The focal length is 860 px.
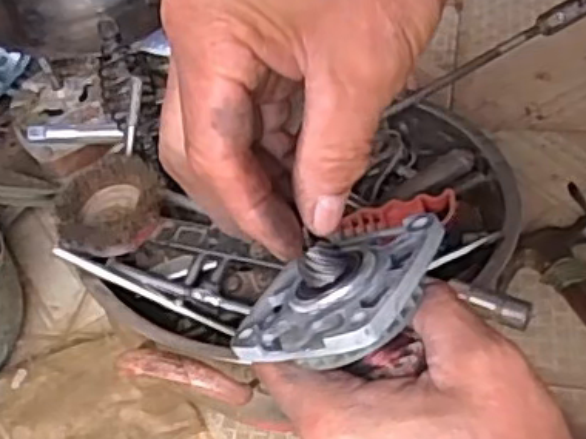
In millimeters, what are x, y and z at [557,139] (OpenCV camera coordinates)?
(256, -78, 848)

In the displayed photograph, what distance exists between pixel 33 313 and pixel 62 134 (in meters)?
0.175

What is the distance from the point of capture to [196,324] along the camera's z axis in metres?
0.576

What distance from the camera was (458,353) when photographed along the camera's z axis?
11.54 inches

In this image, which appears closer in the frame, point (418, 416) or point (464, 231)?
point (418, 416)

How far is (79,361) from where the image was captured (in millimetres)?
673

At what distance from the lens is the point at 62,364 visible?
0.671m

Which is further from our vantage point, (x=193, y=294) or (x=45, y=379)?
(x=45, y=379)

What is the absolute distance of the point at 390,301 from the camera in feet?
0.890

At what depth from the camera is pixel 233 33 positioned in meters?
0.247

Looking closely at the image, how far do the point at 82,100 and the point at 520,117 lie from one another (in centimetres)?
43.5

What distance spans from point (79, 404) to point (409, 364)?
407 millimetres

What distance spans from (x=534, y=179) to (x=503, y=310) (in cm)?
32.5

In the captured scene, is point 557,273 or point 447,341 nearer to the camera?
point 447,341

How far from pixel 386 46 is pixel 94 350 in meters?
0.494

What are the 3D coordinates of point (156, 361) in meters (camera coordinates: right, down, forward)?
(-0.077, 0.080, 0.484)

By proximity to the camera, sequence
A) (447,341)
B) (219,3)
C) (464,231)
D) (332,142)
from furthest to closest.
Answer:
(464,231) → (447,341) → (332,142) → (219,3)

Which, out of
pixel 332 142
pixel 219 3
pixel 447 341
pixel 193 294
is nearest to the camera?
pixel 219 3

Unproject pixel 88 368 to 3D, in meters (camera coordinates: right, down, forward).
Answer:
(-0.159, 0.117, 0.665)

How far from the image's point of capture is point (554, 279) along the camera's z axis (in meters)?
0.700

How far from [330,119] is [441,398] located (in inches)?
3.87

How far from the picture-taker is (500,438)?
10.89 inches

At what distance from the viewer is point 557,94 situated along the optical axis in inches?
35.08
